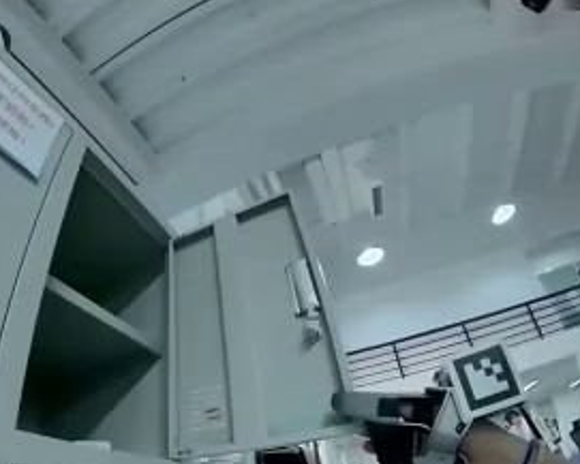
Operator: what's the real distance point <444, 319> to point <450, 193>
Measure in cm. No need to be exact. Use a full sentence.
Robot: The distance of point <444, 319> from point <450, 193> is about 248 centimeters.
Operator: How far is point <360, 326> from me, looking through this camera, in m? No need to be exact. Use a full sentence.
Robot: The camera sees point <360, 326> at a depth of 6.67 meters.
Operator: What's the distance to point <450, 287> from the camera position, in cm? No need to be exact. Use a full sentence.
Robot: Point <450, 287> is at a depth of 667 centimeters.
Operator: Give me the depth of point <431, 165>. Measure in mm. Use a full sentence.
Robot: The distance between the lens and point <431, 165> is 5054 millimeters.
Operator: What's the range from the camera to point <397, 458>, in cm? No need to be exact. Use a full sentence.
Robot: In camera coordinates, point <397, 458> has a depth of 31 centimeters.
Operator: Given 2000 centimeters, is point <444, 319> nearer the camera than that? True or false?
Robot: true
